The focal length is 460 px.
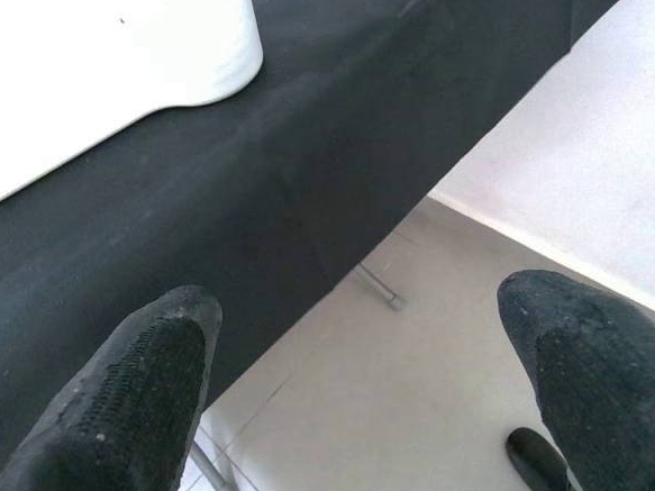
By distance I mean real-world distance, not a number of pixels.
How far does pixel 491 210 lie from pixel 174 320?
103.0 centimetres

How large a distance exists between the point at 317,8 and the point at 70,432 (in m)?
0.297

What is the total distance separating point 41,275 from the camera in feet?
0.676

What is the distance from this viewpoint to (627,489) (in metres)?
0.063

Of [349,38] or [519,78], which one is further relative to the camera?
[519,78]

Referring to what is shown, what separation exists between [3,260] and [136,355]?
0.191m

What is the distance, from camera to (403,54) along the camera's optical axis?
0.922 feet

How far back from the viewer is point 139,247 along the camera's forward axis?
0.214 meters

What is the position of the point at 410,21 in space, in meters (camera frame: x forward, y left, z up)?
(0.282, -0.052, 0.139)

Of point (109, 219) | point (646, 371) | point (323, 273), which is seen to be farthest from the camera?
point (323, 273)

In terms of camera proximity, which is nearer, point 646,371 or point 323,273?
point 646,371

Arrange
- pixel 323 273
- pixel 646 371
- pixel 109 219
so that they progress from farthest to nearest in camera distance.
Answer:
pixel 323 273 → pixel 109 219 → pixel 646 371

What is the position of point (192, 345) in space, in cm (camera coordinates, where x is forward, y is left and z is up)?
(8.0, 2.4, -1.7)

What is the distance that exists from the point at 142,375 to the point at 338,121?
22.0 cm

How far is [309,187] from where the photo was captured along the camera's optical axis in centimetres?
27.0

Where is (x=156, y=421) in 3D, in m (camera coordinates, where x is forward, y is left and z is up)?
(0.069, 0.026, -0.027)

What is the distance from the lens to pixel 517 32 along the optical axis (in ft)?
1.153

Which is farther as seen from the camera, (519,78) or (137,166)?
(519,78)

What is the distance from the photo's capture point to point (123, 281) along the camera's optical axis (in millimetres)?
211

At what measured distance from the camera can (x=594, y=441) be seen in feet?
0.226

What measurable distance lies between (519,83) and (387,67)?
0.170 meters

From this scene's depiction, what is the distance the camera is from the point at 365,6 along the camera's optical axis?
28.6cm

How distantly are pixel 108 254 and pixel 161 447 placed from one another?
16.1 cm
